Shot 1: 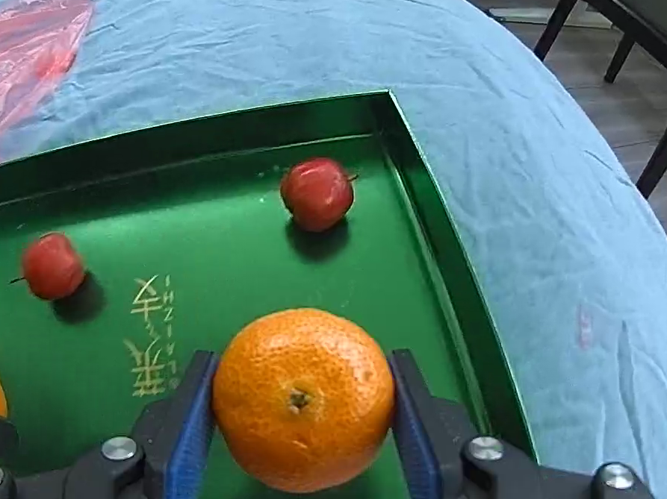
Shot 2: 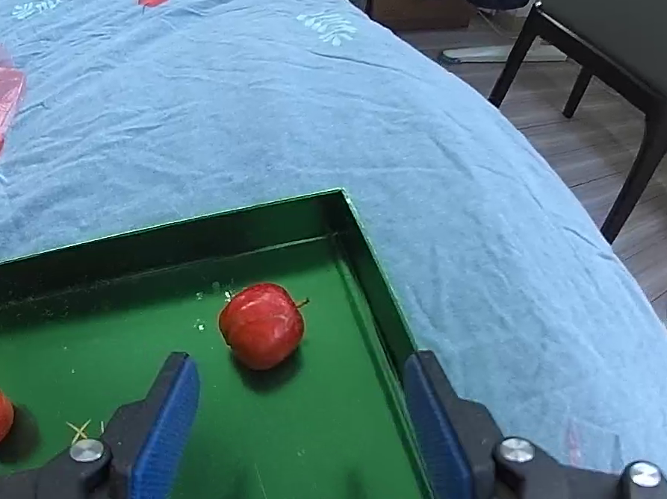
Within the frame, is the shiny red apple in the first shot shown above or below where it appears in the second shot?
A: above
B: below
A
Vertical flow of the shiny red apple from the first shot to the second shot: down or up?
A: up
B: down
B
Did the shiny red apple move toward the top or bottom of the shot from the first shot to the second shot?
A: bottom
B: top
A
